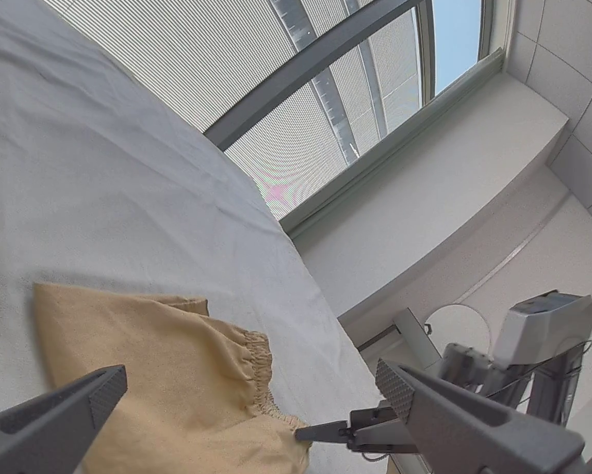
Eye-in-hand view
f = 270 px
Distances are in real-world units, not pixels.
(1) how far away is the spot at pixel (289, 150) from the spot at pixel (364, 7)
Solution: 1.00 m
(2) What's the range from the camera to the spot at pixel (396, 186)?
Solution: 2.14 m
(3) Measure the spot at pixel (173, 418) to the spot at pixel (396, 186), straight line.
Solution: 2.24 m
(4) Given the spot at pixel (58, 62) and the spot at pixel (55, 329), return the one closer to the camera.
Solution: the spot at pixel (55, 329)
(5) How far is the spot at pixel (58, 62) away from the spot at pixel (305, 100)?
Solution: 1.35 m
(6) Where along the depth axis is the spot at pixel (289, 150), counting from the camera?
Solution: 1.72 m
